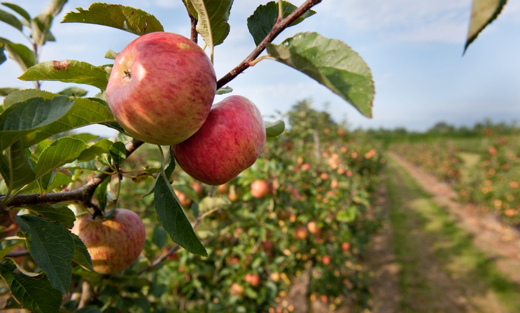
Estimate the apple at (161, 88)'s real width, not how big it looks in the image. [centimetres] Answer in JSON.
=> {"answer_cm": 7.3}
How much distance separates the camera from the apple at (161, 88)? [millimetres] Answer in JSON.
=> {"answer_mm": 242}
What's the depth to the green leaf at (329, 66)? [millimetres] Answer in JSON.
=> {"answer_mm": 216}
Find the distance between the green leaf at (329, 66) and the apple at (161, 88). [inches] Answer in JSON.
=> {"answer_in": 4.4}
